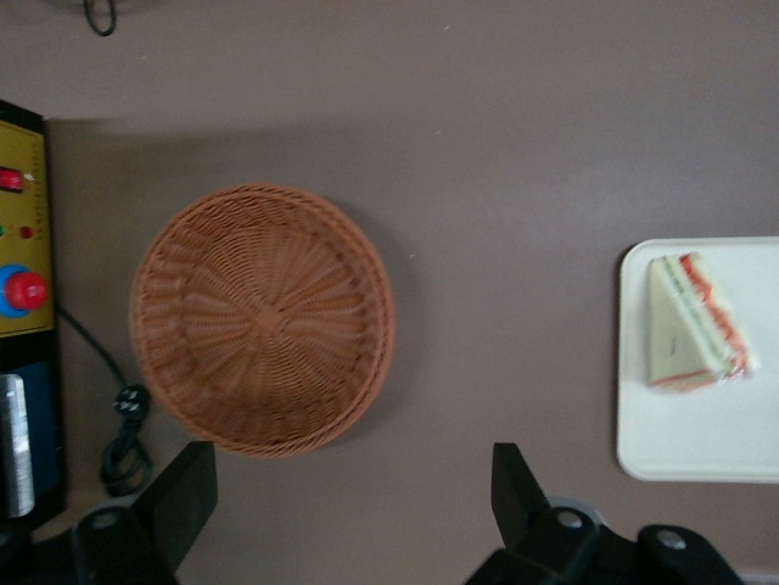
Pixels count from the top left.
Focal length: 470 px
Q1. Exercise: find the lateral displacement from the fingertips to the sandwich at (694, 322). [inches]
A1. Right: 12.3 inches

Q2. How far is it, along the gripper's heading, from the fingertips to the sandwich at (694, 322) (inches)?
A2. Approximately 11.8 inches

